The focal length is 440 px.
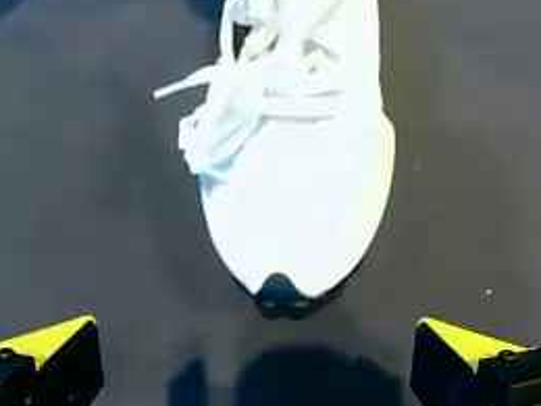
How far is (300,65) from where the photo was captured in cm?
20.8

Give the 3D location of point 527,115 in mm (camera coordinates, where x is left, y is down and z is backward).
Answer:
(-179, -57, -262)

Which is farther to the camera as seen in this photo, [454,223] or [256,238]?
[454,223]

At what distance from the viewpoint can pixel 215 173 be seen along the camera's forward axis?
8.40 inches

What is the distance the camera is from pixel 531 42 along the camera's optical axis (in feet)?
0.916

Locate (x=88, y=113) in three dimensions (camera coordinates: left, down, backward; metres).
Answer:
(0.131, -0.063, -0.291)

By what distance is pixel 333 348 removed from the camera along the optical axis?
0.233 metres

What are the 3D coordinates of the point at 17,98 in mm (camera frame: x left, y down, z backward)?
(203, -80, -303)

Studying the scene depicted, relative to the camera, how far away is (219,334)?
240 mm

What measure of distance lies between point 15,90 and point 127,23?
0.109 m

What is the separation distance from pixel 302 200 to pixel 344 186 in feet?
0.067

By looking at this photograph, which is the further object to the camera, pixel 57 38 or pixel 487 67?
pixel 57 38

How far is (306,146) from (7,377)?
164mm

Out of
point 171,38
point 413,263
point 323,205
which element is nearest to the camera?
point 323,205

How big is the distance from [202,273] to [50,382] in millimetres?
174

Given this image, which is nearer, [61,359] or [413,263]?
[61,359]

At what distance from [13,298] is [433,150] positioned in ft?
0.959

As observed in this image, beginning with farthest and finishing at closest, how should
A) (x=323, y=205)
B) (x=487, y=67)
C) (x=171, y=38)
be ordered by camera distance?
1. (x=171, y=38)
2. (x=487, y=67)
3. (x=323, y=205)

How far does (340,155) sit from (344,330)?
9.9 centimetres

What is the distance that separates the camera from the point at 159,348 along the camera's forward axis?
9.45 inches

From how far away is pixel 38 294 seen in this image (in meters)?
0.254

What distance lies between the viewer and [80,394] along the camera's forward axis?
0.093m

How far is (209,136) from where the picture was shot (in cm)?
21.0
